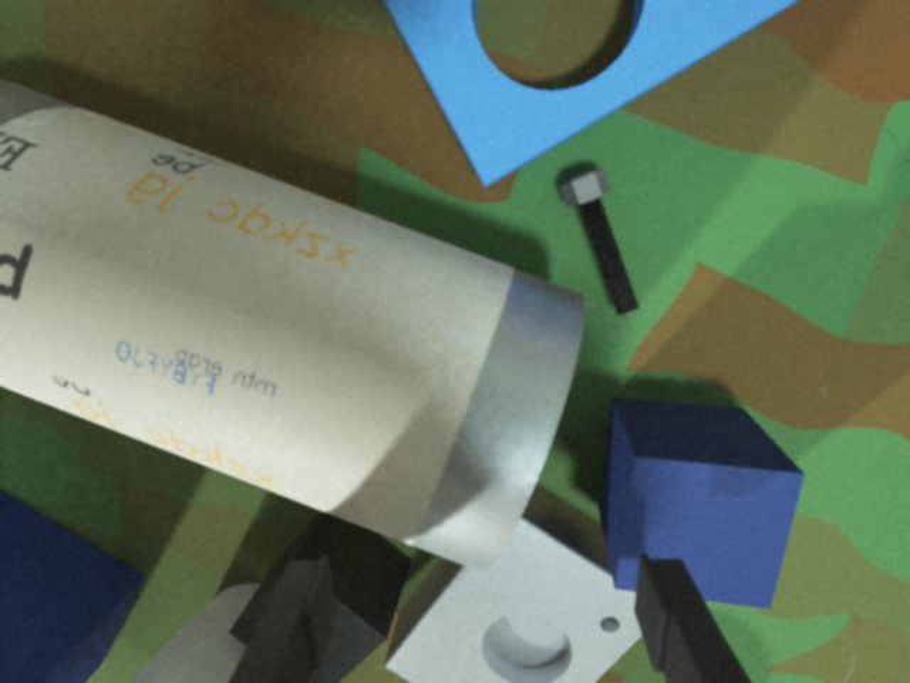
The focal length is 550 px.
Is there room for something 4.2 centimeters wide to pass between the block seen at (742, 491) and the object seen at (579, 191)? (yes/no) No
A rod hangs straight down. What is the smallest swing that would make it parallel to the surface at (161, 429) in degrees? 63
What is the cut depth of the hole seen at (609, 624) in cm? 0.4
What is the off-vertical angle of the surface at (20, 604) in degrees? 0
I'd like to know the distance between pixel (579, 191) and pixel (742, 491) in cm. 7.4
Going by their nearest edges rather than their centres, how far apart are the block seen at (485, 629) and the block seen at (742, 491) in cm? 0.4
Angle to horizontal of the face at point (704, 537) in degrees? 0
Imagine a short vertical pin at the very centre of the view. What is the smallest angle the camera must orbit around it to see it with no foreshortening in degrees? 72
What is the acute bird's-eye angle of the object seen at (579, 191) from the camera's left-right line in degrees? 67
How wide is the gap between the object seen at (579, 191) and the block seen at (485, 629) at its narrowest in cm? 5.3
